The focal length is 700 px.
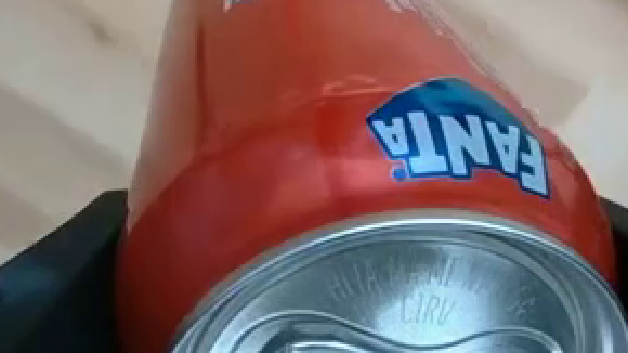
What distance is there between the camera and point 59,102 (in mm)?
308

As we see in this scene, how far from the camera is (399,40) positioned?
0.094 metres

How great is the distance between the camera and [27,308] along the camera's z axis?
0.230 ft

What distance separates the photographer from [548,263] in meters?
0.075

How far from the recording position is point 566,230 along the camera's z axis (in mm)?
76

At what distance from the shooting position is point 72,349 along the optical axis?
76 mm

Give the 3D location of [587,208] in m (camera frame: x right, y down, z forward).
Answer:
(0.032, 0.004, 0.082)

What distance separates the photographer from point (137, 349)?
0.267 ft

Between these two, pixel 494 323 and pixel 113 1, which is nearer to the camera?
pixel 494 323

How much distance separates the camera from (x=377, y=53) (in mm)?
89

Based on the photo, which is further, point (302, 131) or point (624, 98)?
point (624, 98)

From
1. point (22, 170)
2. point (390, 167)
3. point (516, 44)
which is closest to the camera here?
point (390, 167)

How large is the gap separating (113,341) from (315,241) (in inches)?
1.32

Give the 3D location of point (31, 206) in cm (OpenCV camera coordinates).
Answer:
(-13.0, 1.3, 32.4)

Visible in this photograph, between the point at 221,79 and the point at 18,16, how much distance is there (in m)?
0.241

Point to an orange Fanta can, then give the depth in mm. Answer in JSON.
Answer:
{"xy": [356, 245], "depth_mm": 71}

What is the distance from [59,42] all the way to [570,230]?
270mm
